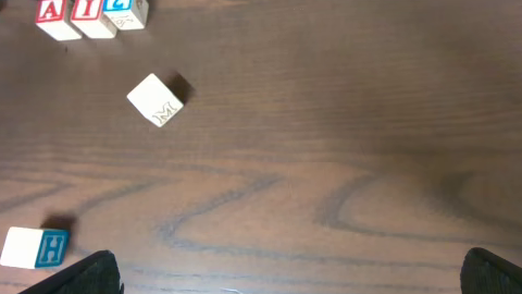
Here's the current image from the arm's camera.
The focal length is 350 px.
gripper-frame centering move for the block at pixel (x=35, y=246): left 202 mm and down 118 mm
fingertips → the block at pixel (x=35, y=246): 277 mm
